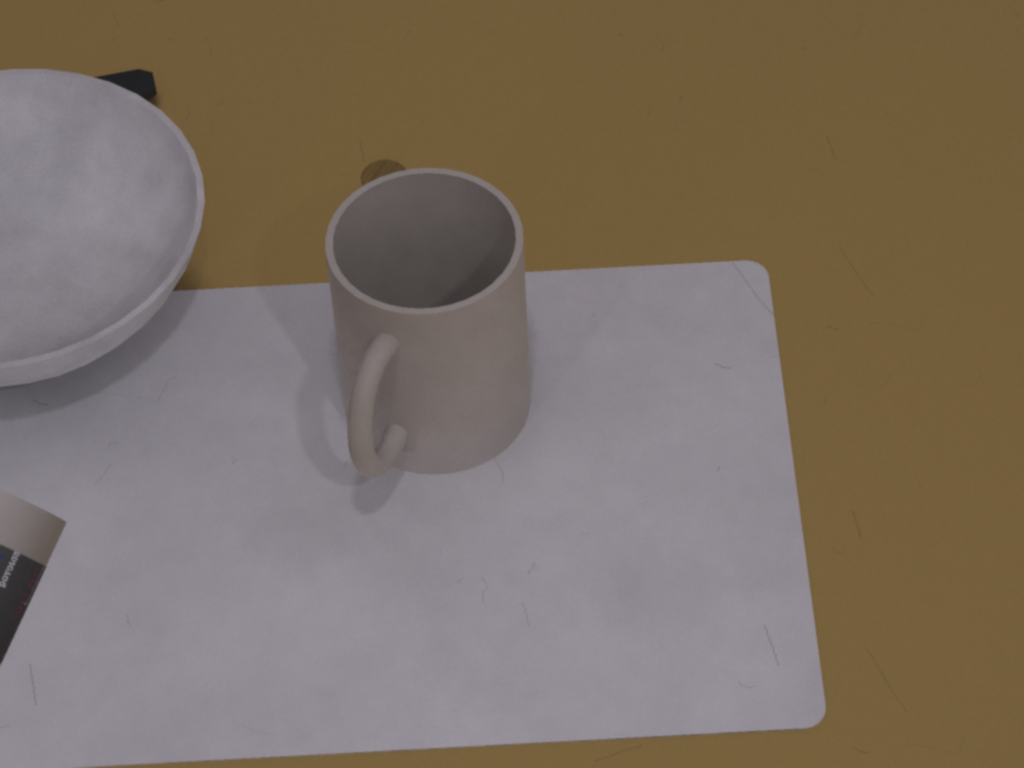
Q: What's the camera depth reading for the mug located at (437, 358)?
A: ~114.6 cm
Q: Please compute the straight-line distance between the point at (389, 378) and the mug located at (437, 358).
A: ~2.6 cm
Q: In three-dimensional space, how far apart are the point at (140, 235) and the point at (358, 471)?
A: ~18.9 cm
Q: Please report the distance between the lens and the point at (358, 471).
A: ~115.8 cm
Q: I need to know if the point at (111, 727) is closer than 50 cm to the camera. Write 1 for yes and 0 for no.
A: 0
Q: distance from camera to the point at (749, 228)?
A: ~128.8 cm
